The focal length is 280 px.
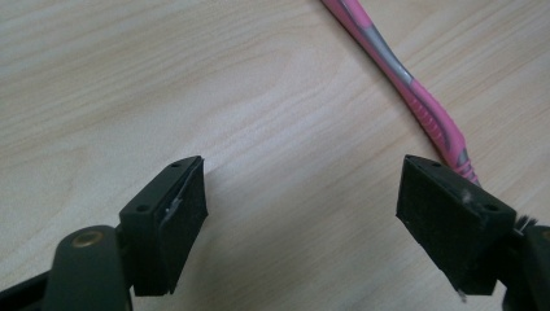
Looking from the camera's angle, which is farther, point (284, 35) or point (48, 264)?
point (284, 35)

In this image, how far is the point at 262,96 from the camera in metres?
0.125

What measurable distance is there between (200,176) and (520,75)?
0.549 ft

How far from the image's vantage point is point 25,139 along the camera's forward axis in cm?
11.2

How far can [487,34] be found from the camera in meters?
0.147

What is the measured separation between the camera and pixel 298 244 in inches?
4.49

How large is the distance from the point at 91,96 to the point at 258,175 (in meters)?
0.078

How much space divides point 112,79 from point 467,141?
0.163 meters

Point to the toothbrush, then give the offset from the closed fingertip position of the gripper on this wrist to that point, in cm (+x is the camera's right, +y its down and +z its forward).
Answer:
(415, 97), offset (5.3, -3.3, 1.1)

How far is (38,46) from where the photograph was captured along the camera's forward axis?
0.120 m

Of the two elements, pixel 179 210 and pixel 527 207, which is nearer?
pixel 179 210

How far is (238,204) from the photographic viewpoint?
0.375 feet

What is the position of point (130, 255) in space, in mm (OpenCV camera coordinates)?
(-32, 22, 62)

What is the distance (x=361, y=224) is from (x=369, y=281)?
0.075 feet

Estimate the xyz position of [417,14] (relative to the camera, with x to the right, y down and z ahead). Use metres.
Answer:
(0.073, -0.073, 0.144)

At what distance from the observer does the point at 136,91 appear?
119 mm

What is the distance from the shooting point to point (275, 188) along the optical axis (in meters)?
0.117

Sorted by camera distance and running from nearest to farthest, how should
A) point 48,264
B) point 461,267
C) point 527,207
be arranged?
point 461,267, point 48,264, point 527,207
